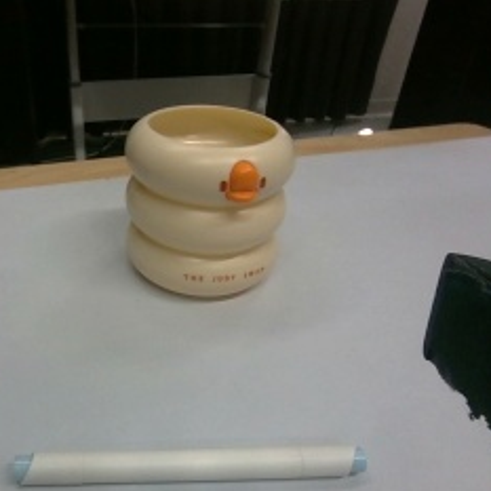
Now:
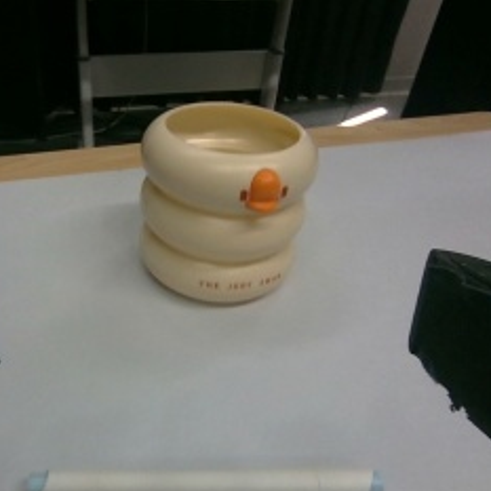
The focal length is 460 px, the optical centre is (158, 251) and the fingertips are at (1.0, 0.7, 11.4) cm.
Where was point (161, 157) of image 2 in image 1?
[143, 153]
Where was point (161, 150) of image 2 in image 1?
[143, 147]
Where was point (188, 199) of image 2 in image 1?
[171, 193]
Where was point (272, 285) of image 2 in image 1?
[256, 278]
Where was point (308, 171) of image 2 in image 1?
[286, 165]
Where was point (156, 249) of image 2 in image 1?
[142, 246]
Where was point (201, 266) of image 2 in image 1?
[185, 260]
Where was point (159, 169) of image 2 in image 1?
[142, 165]
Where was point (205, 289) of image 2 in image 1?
[190, 282]
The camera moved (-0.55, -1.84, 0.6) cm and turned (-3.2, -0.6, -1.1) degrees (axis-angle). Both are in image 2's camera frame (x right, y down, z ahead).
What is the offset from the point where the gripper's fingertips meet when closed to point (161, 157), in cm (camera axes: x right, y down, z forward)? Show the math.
Same point in image 1: (143, 153)
Lens distortion: small
Without the rotation = (143, 153) rotated by (3.2, 0.6, 1.1) degrees = (150, 126)
Parallax in y = 126 - 157 = -31 px
Pixels from centre = 126 - 251 = -125 px
Depth = (focal length × move down - pixels from centre × move ahead) / parallax = (460 × (-1.84) - (-125) × 0.6) / (-31) = (-846.4 - (-75)) / (-31) = -771.4 / (-31) = 24.9 cm
Right of the camera = (x - centre x) × depth / focal length = (161 - 158) × 24.9 / 460 = 0.2 cm
Down from the camera = (y - centre y) × depth / focal length = (157 - 251) × 24.9 / 460 = -5.1 cm
From the fingertips = (right, down, depth) - fingertips = (0.2, -5.1, 24.9) - (1.0, 0.7, 11.4) = (-0.8, -5.8, 13.5) cm
Between the fingers? no
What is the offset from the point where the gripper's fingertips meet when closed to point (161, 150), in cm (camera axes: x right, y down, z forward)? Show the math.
Same point in image 1: (143, 147)
Lens distortion: small
Without the rotation = (143, 147) rotated by (3.2, 0.6, 1.1) degrees = (150, 119)
Parallax in y = 119 - 150 = -31 px
Pixels from centre = 119 - 251 = -132 px
Depth = (focal length × move down - pixels from centre × move ahead) / parallax = (460 × (-1.84) - (-132) × 0.6) / (-31) = (-846.4 - (-79.2)) / (-31) = -767.2 / (-31) = 24.7 cm
Right of the camera = (x - centre x) × depth / focal length = (161 - 158) × 24.7 / 460 = 0.2 cm
Down from the camera = (y - centre y) × depth / focal length = (150 - 251) × 24.7 / 460 = -5.4 cm
From the fingertips = (right, down, depth) - fingertips = (0.2, -5.4, 24.7) - (1.0, 0.7, 11.4) = (-0.8, -6.1, 13.3) cm
Between the fingers? no
